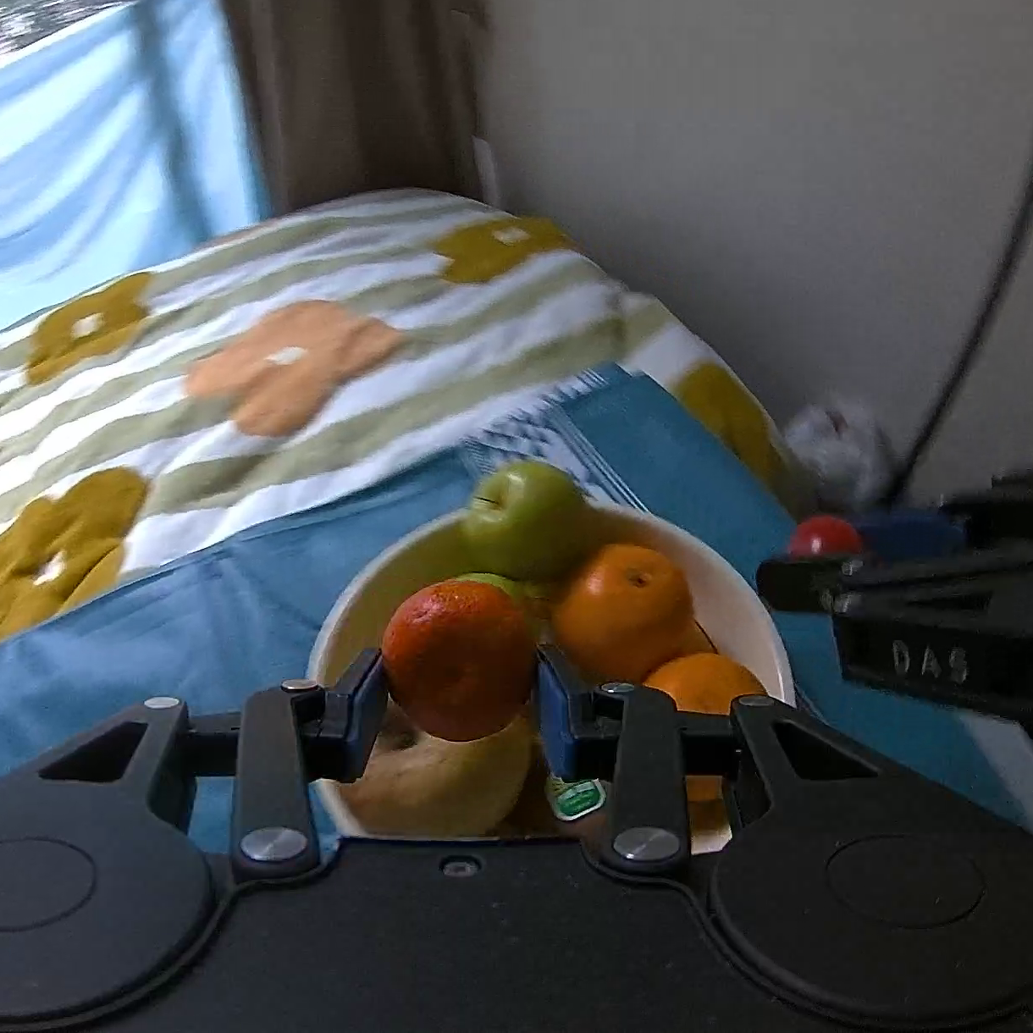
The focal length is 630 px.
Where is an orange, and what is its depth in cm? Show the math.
Position in the image: (460, 649)
Opposite edges: (387, 675), (535, 645)
Span in pixels = √((535 − 387)² + (675 − 645)²) = 151 px
True span ≈ 3.3 cm
Distance from the camera = focal length × true span / span in pixels = 630 × 3.3 / 151 = 13.8 cm
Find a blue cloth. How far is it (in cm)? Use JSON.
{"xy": [92, 156], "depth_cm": 105.7}
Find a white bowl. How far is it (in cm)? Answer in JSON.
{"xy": [431, 553], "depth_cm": 29.6}
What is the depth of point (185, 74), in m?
1.049
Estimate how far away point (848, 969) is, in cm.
3.7
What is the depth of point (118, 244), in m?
1.222
